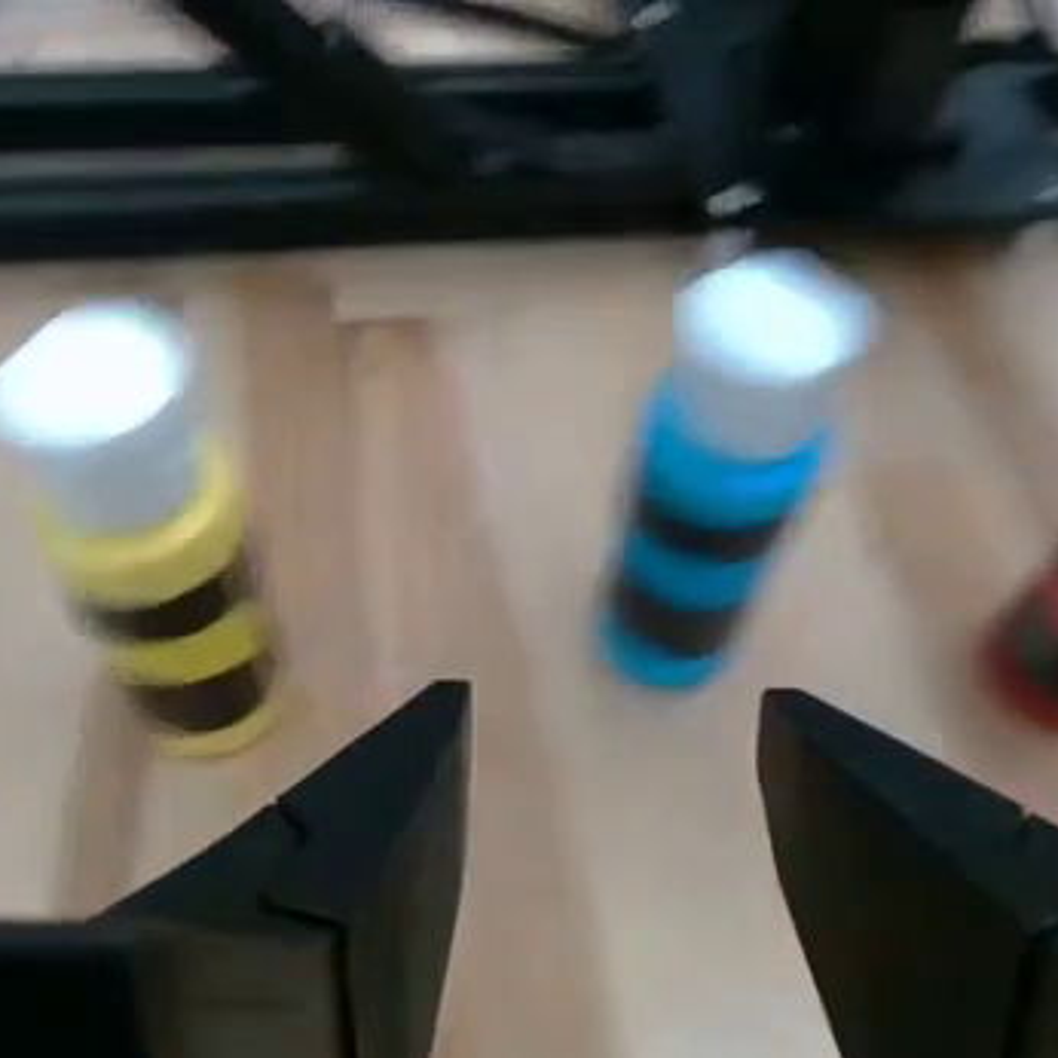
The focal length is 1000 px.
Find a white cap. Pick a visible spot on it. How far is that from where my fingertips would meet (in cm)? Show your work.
Where the fingertips would meet: at (626, 723), depth ≈ 10.9 cm
White cap: at (775, 316), depth ≈ 15.4 cm
Forward = object depth − fingertip depth = 15.4 − 10.9 = 4.5 cm
Right of the fingertips ≈ 2.7 cm
Down from the fingertips ≈ -5.5 cm
Distance = √(forward² + right² + down²) = √(4.5² + 2.7² + (-5.5)²) = 7.6 cm
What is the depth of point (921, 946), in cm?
7.2
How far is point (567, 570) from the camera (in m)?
0.247
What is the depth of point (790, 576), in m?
0.250
